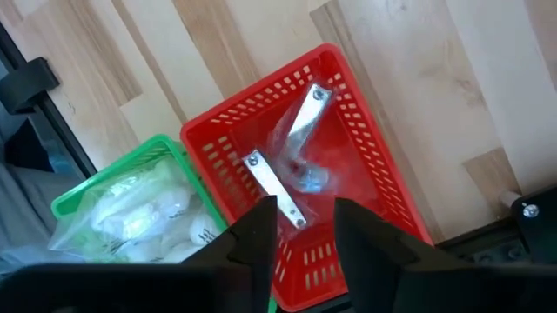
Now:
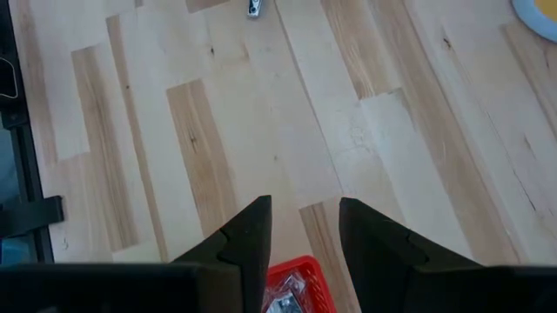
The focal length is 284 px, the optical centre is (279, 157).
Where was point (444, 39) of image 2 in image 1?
out of view
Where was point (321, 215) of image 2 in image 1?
[338, 15]
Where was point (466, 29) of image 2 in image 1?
out of view
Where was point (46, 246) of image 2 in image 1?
[56, 115]
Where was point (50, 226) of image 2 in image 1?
[50, 93]
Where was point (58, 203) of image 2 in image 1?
[46, 67]
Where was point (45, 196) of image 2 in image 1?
[27, 59]
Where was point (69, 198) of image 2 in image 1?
[53, 59]
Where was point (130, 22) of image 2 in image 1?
out of view
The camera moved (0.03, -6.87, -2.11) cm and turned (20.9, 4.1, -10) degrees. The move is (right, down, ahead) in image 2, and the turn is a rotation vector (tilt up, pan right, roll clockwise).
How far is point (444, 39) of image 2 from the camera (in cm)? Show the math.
In image 1: out of view, so can't triangulate
Depth by eye ≈ 27.7 cm
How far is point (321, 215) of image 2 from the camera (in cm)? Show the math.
In image 1: (338, 15)
Lens distortion: small
Corrected for the turn = (338, 15) rotated by (-20.9, -4.1, 10) degrees = (325, 138)
Disparity in y = 138 − 215 = -77 px
Pixels from centre = 138 − 157 = -19 px
Depth = (focal length × move down − pixels from centre × move ahead) / disparity = (284 × (-6.87) − (-19) × (-2.11)) / (-77) = (-1951.08 − 40.09) / (-77) = -1991.17 / (-77) = 25.9 cm
